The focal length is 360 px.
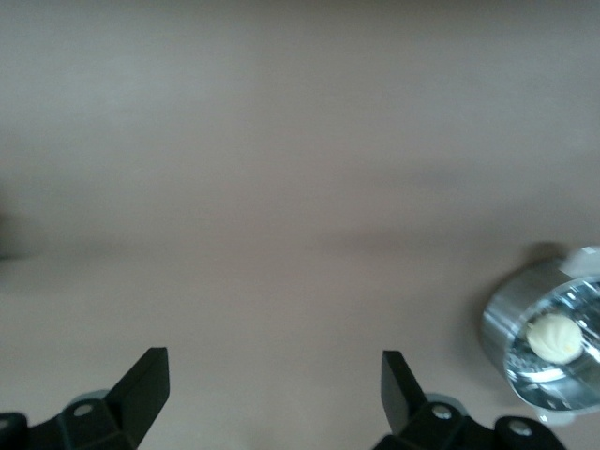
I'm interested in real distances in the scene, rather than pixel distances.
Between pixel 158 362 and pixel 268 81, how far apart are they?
0.430 meters

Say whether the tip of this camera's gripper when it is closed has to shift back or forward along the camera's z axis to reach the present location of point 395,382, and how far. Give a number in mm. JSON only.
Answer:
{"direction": "back", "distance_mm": 39}

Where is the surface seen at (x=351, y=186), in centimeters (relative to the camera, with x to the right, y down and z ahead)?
(7.1, -5.9, 53.4)

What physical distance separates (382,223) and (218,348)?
0.338 m

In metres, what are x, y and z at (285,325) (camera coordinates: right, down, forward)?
(-0.028, 0.163, 0.596)

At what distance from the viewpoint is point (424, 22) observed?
47.5cm

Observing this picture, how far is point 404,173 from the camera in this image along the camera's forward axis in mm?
532

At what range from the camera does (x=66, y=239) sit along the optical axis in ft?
1.779

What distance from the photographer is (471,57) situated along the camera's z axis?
490 mm

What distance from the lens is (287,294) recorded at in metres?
0.580

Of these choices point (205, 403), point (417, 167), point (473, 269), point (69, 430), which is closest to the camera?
point (69, 430)

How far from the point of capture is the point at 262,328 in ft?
1.955

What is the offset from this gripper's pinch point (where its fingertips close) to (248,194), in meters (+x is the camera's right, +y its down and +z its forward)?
(-0.068, -0.107, 0.368)

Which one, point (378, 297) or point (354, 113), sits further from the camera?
point (378, 297)

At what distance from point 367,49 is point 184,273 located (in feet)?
1.376

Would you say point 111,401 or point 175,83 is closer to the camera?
point 111,401

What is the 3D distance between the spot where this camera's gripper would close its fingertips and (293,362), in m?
0.485

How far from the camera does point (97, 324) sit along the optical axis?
0.584 metres

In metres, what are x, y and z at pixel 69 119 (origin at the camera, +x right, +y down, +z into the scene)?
(-0.320, -0.147, 0.494)

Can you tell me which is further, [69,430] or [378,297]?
[378,297]

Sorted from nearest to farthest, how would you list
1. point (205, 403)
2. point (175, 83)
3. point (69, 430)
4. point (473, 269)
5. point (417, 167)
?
point (69, 430) → point (175, 83) → point (417, 167) → point (473, 269) → point (205, 403)

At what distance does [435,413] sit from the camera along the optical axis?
0.103 meters

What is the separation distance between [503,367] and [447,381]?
11.4 cm

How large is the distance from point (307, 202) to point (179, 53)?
26.4 cm

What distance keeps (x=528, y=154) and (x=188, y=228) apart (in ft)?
1.690

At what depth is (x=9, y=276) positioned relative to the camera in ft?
1.823

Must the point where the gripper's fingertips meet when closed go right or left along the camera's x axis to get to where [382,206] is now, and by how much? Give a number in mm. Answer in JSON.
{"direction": "right", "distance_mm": 130}
